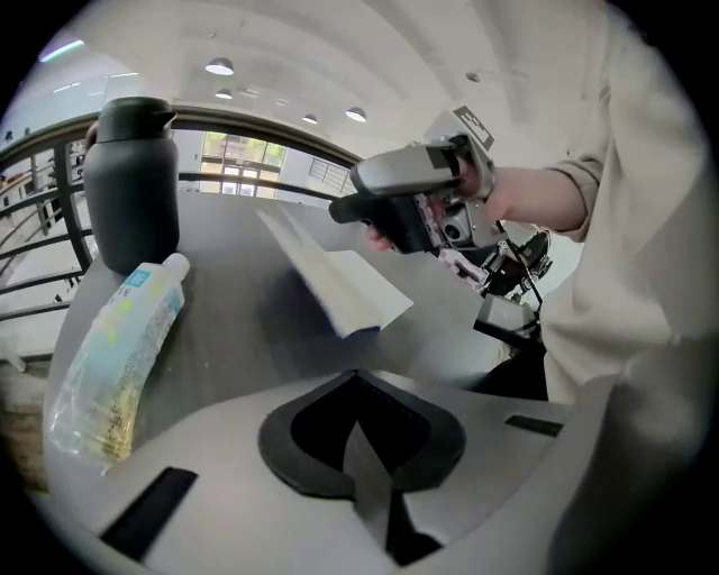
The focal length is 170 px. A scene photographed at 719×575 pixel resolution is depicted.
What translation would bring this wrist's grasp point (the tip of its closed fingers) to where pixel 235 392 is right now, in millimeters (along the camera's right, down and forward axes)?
(-116, 39, 8)

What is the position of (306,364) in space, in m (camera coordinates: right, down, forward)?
(-0.057, 0.084, 0.176)

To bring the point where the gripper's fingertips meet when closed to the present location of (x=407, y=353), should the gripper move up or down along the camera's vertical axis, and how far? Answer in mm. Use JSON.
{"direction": "down", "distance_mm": 50}

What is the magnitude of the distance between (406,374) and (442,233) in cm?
19.4

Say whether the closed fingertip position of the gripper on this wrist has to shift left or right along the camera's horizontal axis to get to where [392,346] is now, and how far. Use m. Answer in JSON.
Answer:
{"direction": "right", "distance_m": 0.048}

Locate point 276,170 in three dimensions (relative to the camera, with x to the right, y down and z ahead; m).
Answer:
(-2.964, -4.426, 5.209)

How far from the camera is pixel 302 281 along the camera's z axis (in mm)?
285

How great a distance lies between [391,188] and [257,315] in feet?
0.66

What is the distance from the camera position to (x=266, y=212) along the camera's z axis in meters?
0.45

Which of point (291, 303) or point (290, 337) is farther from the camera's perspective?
point (291, 303)

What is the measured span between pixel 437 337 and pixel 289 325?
28.6 cm

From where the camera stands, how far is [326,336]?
21.9 centimetres

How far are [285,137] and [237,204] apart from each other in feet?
1.06

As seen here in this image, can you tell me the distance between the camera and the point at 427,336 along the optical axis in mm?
317

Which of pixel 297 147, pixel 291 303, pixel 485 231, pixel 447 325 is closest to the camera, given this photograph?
pixel 485 231

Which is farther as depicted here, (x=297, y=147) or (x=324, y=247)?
(x=297, y=147)

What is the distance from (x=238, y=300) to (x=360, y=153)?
5597 millimetres

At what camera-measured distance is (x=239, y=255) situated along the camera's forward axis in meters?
0.26

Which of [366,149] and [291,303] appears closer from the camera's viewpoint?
[291,303]

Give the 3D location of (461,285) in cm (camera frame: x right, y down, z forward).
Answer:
(45.8, -1.4, 67.7)

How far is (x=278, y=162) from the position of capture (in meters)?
5.02

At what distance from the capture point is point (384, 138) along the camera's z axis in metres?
3.52

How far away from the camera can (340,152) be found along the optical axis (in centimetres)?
62.2

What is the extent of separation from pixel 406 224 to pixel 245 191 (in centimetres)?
709.6

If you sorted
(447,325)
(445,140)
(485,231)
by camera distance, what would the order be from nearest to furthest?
1. (445,140)
2. (485,231)
3. (447,325)

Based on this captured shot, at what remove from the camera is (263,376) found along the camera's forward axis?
14.4 centimetres

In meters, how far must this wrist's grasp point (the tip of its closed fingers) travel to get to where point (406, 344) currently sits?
0.18
